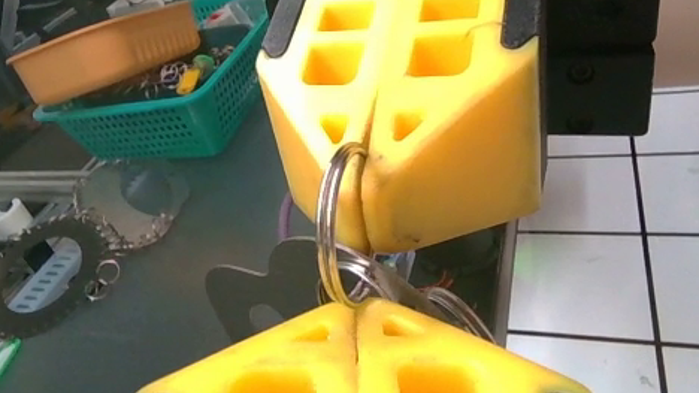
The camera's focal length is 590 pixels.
| real length of the orange tray | 23 centimeters |
| range the teal basket located at column 187, row 117 to the orange tray located at column 105, row 57 | 12 centimeters |
| estimated width of the orange tray | 7 centimeters |
